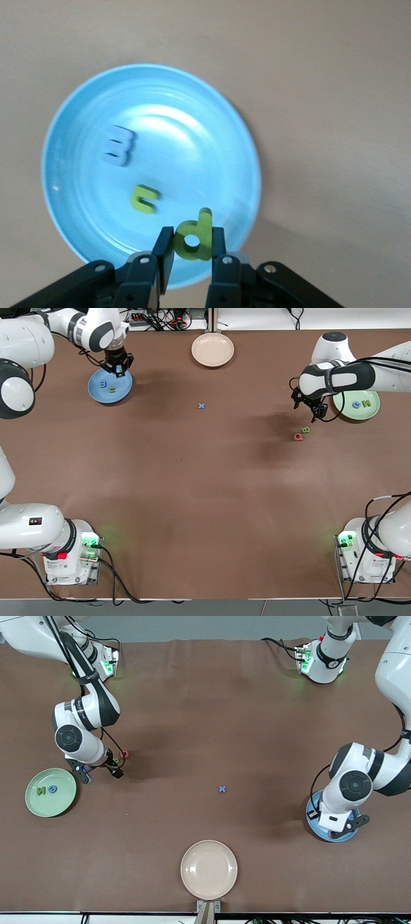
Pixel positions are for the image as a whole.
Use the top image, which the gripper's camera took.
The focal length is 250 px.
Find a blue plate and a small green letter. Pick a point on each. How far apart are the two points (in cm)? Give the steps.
Blue plate: pixel (77, 128), depth ≈ 23.3 cm
Small green letter: pixel (137, 197), depth ≈ 23.3 cm
Offset across the image ≈ 8.6 cm
Depth offset = 23.3 - 23.3 = 0.0 cm
Straight-line distance = √(offset across the image² + depth offset²) = √(8.6² + 0.0²) = 8.6 cm
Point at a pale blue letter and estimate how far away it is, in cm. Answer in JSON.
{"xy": [118, 145], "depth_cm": 23.2}
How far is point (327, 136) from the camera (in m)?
0.211
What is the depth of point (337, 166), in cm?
21.2
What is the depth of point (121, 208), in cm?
24.4
